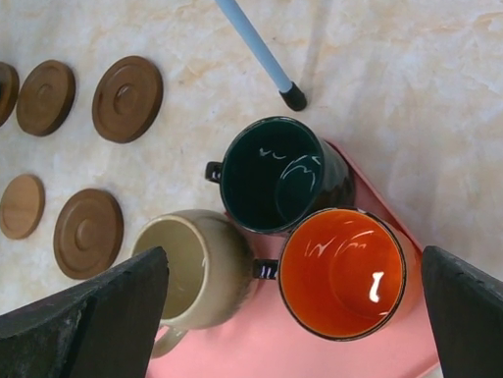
Which one, the orange cup at (346, 268) or the beige cup at (223, 283), is not the rightmost of the two?
[A] the orange cup
[B] the beige cup
Answer: [B] the beige cup
For someone facing the camera, would it be right to tell them the orange cup at (346, 268) is on their right compared to the beige cup at (223, 283)?
[A] yes
[B] no
Answer: [B] no
